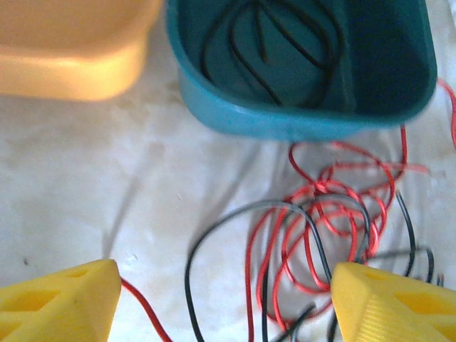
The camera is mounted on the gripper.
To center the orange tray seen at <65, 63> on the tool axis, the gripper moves 7cm left and 6cm up.
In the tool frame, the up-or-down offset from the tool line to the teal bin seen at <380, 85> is 4cm up.
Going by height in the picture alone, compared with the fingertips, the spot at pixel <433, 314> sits lower.
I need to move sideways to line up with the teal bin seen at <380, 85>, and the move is 11cm right.
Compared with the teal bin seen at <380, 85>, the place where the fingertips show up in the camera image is lower.
